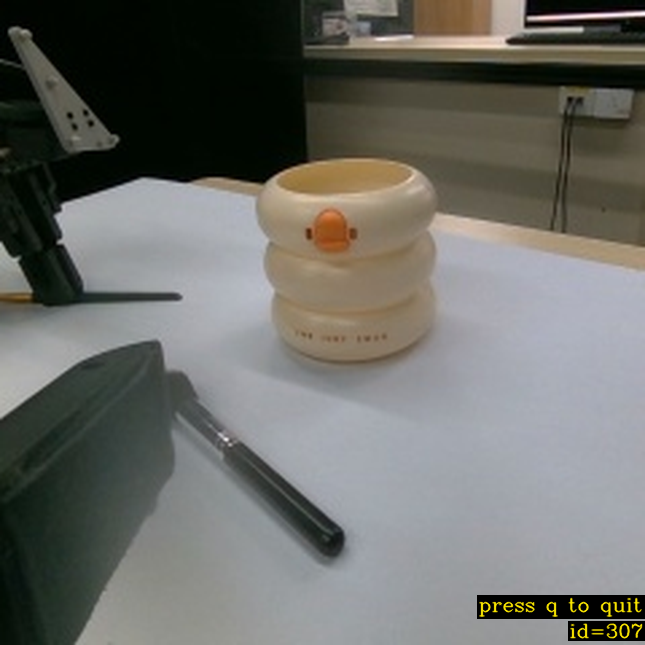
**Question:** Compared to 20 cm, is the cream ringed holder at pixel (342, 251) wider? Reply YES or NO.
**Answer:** NO

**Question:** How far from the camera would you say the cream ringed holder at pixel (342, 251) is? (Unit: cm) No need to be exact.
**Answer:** around 30 cm

